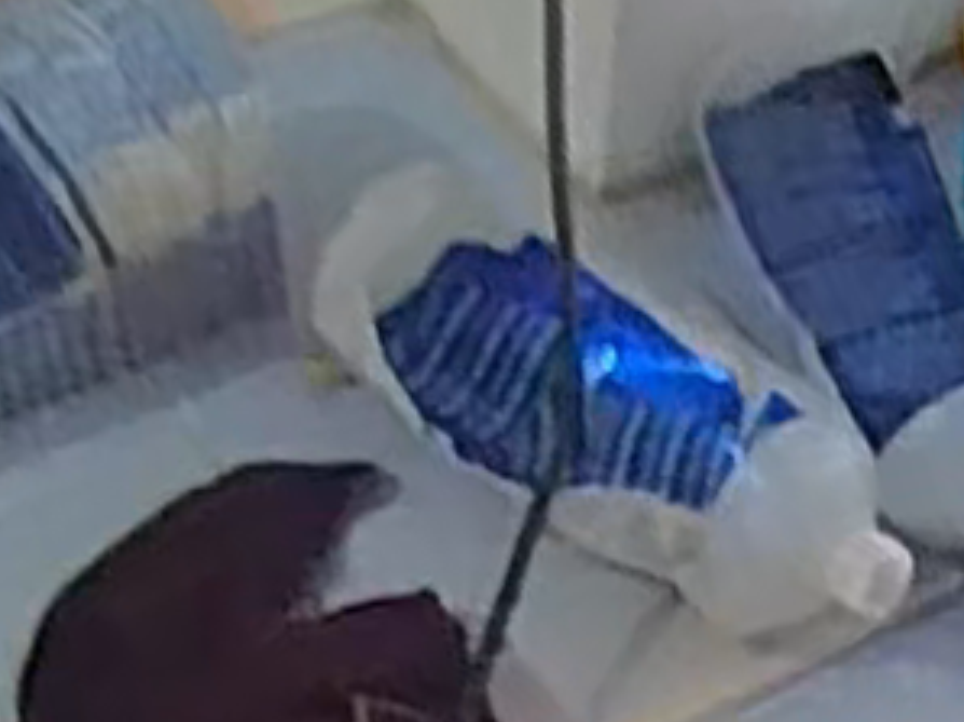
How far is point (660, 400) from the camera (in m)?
0.806
